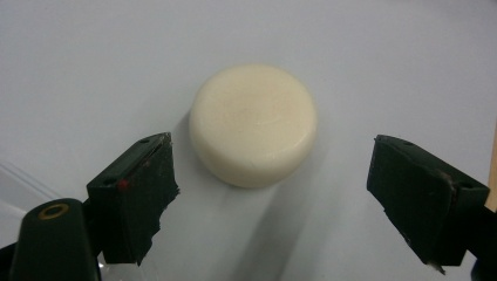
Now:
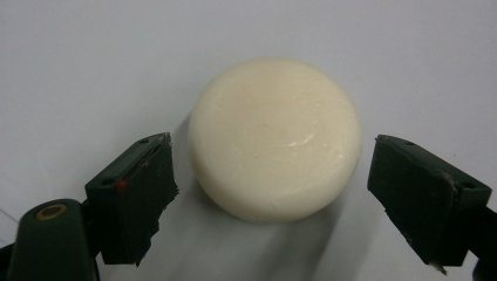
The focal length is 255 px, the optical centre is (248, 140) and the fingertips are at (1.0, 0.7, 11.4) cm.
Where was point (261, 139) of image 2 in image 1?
[243, 119]
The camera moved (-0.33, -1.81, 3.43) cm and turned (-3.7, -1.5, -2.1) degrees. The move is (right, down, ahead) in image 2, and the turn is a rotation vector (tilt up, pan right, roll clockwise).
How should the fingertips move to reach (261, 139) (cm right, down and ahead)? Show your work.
Same point in image 1: (243, 119)
Lens distortion: small
With the camera's turn undone = (243, 119) rotated by (3.7, 1.5, 2.1) degrees = (251, 102)
Parallax in y = 102 − 139 = -37 px
Pixels from centre = 102 − 140 = -38 px
Depth = (focal length × move down − pixels from centre × move ahead) / parallax = (255 × (-1.81) − (-38) × 3.43) / (-37) = (-461.55 − (-130.34)) / (-37) = -331.21 / (-37) = 9.0 cm
Right of the camera = (x − centre x) × depth / focal length = (261 − 248) × 9.0 / 255 = 0.5 cm
Down from the camera = (y − centre y) × depth / focal length = (139 − 140) × 9.0 / 255 = 0.0 cm
Offset = (right, down, depth) − fingertips = (0.5, 0.0, 9.0) − (1.0, 0.7, 11.4) = (-0.5, -0.7, -2.4) cm
Between the fingers? maybe
